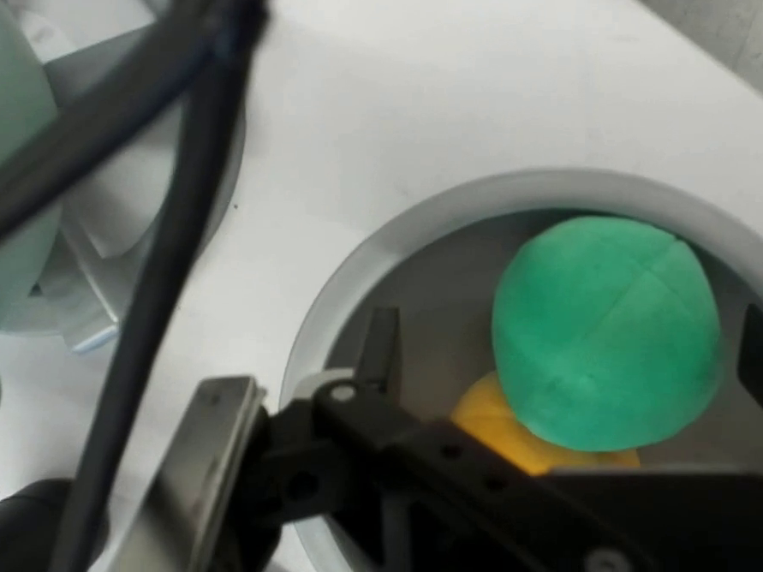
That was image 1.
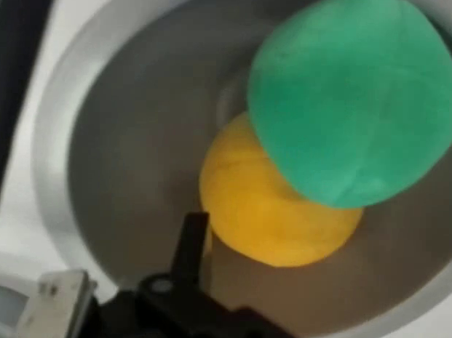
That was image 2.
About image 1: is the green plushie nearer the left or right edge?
right

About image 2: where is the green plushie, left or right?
right

